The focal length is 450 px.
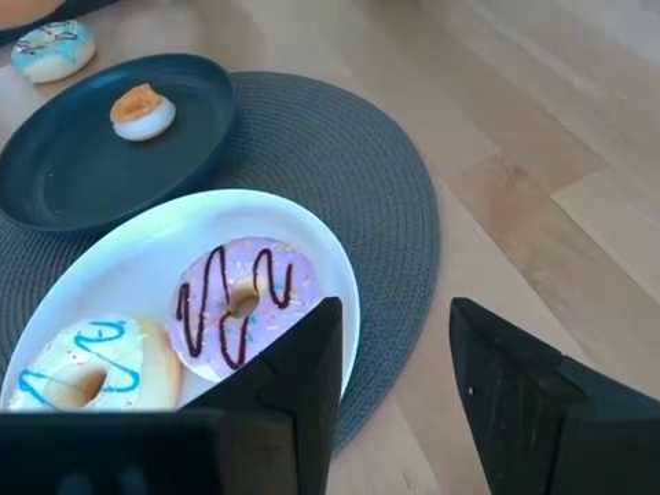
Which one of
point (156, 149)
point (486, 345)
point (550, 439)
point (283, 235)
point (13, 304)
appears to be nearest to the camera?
point (550, 439)

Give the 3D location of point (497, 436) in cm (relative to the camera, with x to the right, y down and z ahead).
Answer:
(3.2, 3.6, 8.2)

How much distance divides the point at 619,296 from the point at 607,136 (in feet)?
0.403

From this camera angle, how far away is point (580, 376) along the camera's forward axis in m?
0.065

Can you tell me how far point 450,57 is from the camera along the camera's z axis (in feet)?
1.215

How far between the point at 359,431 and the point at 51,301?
19.9cm

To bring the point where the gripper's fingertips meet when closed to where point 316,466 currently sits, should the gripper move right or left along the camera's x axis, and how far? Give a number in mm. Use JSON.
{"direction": "left", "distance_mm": 21}

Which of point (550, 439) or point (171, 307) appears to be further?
point (171, 307)

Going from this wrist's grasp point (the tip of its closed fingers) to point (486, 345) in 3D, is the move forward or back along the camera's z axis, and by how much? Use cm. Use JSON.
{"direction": "back", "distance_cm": 2.3}

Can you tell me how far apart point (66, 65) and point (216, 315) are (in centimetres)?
39.7

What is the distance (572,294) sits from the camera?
0.763 feet

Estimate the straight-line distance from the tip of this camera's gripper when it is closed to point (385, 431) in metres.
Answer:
0.127

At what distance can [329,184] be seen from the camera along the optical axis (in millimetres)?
312

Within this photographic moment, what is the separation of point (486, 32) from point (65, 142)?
37.4cm

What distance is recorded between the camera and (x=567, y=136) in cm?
29.4

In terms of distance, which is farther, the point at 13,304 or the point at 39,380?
the point at 13,304

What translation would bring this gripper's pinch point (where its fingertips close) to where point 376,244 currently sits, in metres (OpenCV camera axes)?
(0.010, -0.021, 0.167)

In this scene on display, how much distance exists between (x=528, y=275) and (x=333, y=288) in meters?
0.111

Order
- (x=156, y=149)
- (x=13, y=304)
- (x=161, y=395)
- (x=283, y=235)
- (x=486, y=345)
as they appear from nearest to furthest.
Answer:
(x=486, y=345) → (x=161, y=395) → (x=283, y=235) → (x=13, y=304) → (x=156, y=149)

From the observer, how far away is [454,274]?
0.254 meters

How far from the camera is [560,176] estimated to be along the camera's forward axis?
0.277 meters

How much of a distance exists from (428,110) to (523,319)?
7.15 inches

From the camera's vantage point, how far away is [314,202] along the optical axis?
0.305 m

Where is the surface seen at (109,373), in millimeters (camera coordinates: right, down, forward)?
(-109, 62, 228)

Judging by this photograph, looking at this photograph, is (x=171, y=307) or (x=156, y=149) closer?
(x=171, y=307)

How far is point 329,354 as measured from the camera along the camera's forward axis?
7.8cm

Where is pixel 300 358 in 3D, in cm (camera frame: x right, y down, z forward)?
(-0.5, 1.8, 7.3)
